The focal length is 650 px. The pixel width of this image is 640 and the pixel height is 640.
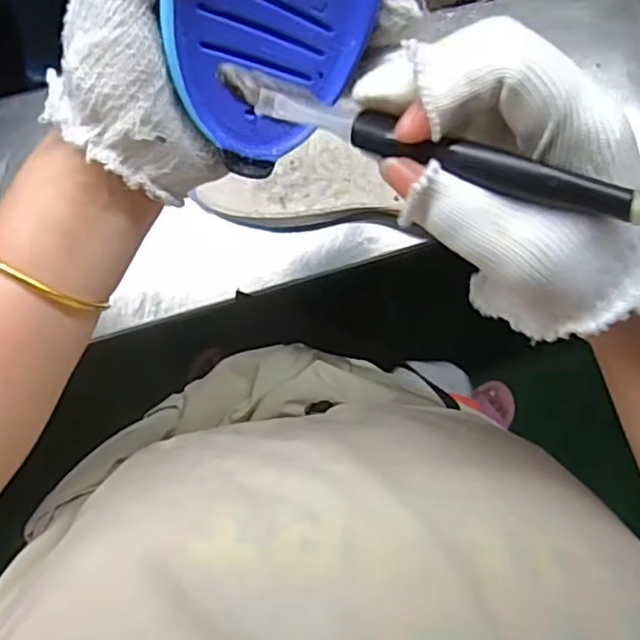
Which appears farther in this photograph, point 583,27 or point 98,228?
point 583,27

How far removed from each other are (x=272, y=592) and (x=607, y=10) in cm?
63.6

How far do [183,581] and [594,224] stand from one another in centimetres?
17.8

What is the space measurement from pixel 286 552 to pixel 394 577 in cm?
3.9

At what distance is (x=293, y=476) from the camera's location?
0.268m

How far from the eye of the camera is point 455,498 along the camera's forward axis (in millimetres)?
252

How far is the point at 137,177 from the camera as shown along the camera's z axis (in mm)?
274

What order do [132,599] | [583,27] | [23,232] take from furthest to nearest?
[583,27] > [23,232] > [132,599]

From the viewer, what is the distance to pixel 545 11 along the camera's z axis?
623 millimetres

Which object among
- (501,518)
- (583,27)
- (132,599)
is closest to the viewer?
(132,599)

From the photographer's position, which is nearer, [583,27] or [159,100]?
[159,100]

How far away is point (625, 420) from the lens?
10.97 inches

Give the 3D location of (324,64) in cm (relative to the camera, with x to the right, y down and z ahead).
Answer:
(0.3, -10.9, 27.3)

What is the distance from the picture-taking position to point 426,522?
24.0cm

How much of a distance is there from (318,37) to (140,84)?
0.074m

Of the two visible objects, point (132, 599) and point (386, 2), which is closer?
point (132, 599)

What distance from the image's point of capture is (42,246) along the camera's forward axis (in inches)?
10.85

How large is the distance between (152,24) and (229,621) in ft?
0.685

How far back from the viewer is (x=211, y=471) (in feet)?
0.897

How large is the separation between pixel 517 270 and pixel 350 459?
112 mm

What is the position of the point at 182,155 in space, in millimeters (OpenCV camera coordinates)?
(-57, -69, 276)

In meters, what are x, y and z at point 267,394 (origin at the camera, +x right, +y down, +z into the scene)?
(-0.034, 0.051, 0.451)

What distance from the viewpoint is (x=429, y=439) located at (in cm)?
30.6
